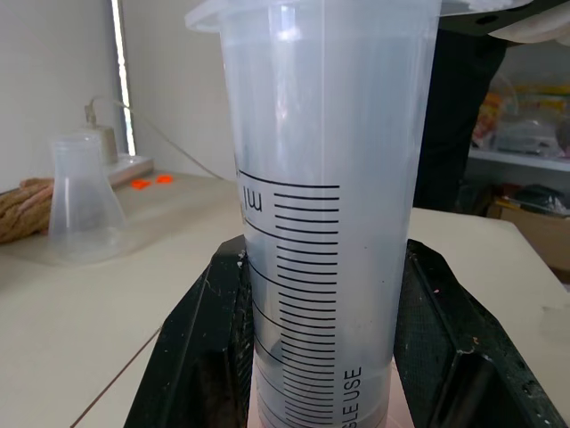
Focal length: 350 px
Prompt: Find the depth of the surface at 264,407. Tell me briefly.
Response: The distance between the lens and the surface at 264,407 is 0.092 m.

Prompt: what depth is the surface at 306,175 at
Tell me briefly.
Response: In camera coordinates, the surface at 306,175 has a depth of 0.062 m.

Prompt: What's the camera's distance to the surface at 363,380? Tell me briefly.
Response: The estimated depth of the surface at 363,380 from the camera is 0.079 m.

